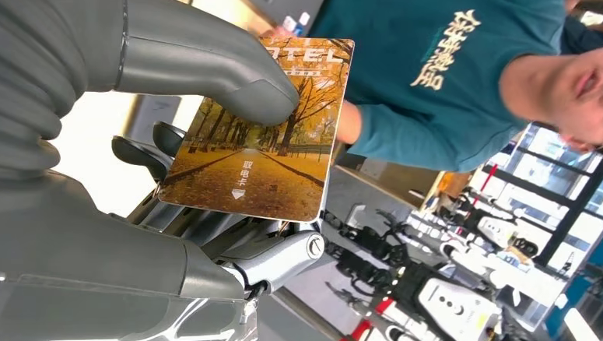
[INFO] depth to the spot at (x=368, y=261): 2.132 m
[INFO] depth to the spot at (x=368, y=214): 3.856 m
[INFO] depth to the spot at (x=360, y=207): 3.741 m
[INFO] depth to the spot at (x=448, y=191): 2.454 m
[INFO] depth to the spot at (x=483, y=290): 1.920 m
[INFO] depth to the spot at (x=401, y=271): 2.003 m
